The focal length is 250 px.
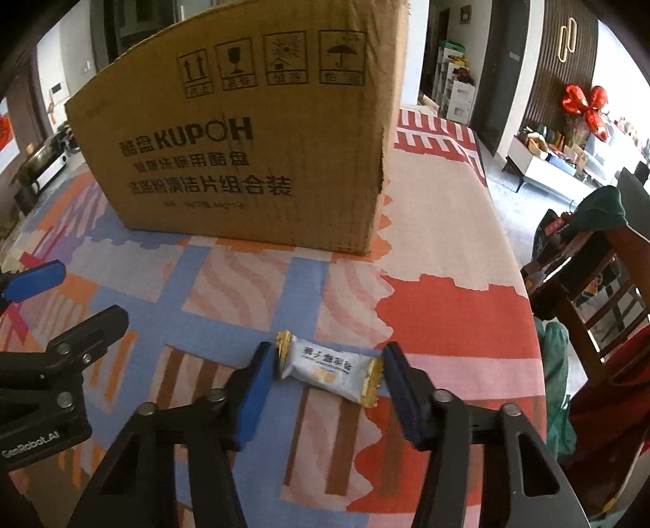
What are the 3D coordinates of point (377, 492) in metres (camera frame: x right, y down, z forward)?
(0.022, 0.097, 0.082)

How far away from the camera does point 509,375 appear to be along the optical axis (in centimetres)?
11.1

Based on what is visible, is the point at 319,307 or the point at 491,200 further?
the point at 491,200

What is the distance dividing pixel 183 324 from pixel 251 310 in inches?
1.76

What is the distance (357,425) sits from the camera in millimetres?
102

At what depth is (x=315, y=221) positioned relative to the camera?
139mm

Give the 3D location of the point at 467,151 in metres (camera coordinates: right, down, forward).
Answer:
(0.214, -0.199, 0.307)

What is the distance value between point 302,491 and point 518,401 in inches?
4.93

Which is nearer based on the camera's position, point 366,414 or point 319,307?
point 366,414

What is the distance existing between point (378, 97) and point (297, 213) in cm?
7.8

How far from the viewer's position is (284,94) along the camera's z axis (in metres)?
0.08

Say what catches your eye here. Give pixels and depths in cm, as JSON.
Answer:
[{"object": "brown printed cardboard box", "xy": [244, 134], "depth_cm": 9.6}, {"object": "colourful patchwork tablecloth", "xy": [439, 293], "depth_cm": 14.4}, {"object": "small white snack packet", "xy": [325, 368], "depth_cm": 11.2}]

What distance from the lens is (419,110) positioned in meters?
0.39

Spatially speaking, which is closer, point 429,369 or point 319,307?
point 429,369

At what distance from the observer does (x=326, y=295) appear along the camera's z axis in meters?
0.14

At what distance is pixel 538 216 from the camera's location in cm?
138.0

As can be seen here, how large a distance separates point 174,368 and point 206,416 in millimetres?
72

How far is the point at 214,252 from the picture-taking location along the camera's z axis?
16.4cm
